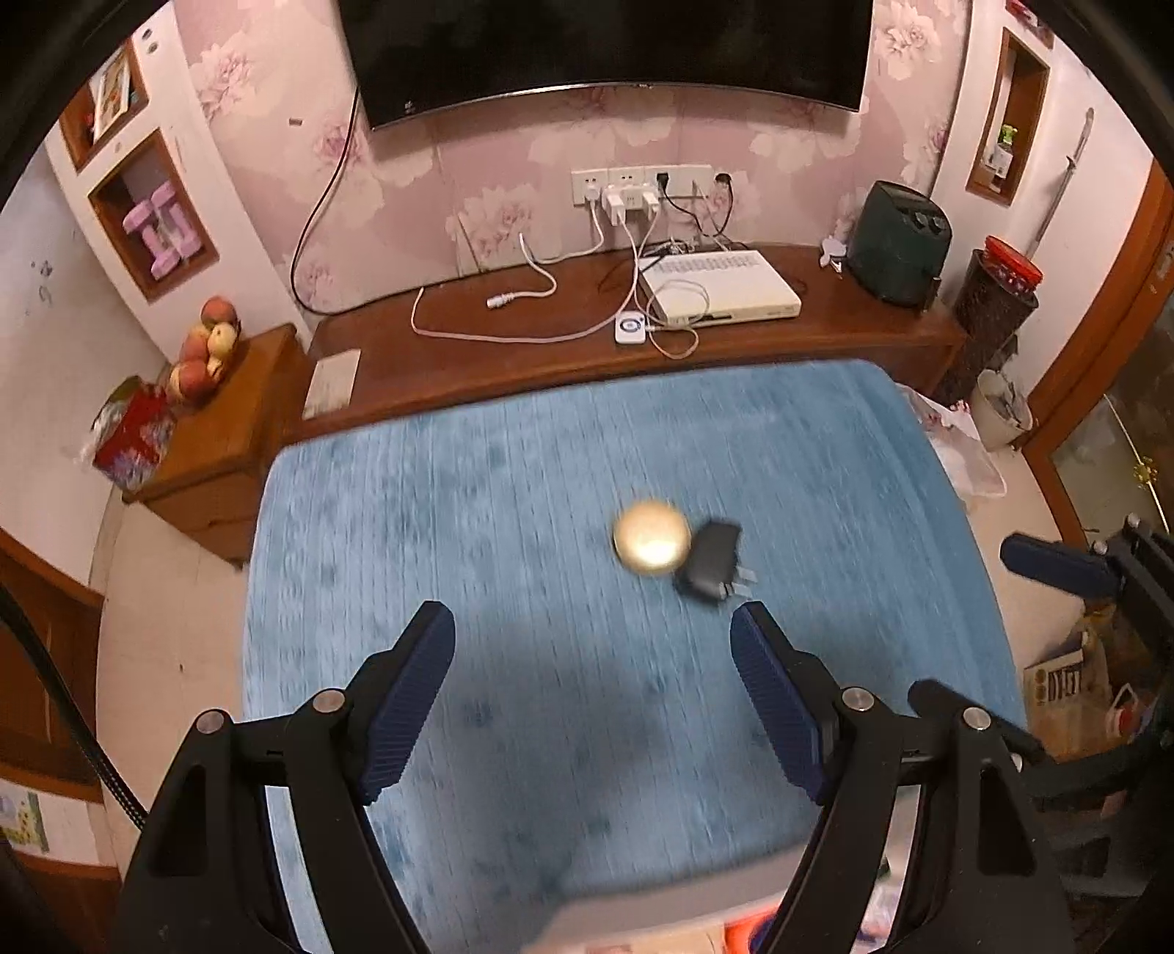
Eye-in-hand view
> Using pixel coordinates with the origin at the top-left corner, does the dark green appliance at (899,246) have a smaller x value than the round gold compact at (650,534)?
No
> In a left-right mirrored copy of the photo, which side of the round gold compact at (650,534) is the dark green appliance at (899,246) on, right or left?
Left
